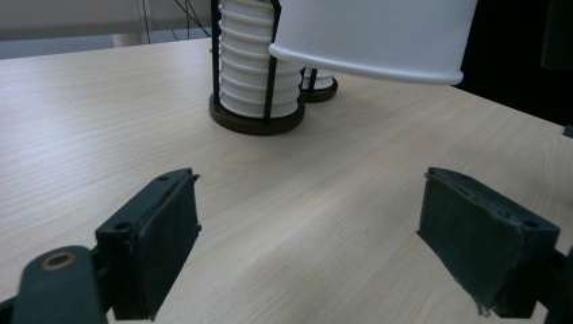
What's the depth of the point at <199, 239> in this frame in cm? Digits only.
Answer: 18.4
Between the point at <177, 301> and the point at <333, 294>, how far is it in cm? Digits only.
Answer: 8.4
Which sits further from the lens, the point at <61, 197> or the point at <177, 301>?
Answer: point at <61, 197>
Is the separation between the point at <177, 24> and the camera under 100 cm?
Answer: No.
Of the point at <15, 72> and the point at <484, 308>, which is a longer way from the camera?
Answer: point at <15, 72>
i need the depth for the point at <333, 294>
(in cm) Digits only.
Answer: 16.6
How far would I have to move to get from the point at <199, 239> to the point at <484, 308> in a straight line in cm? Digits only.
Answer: 15.3
